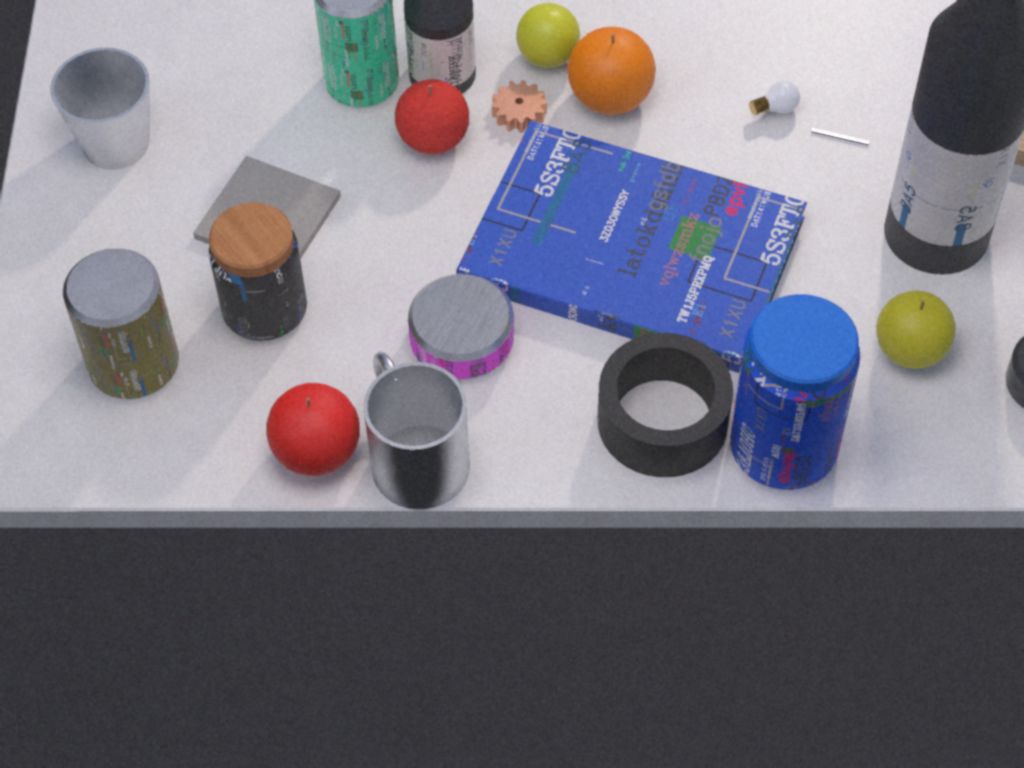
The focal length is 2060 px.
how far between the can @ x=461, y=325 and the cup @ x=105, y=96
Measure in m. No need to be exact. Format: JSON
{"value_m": 0.4}
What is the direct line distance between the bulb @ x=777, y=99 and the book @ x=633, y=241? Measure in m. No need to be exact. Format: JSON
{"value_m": 0.2}
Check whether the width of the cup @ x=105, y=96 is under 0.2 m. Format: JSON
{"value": true}
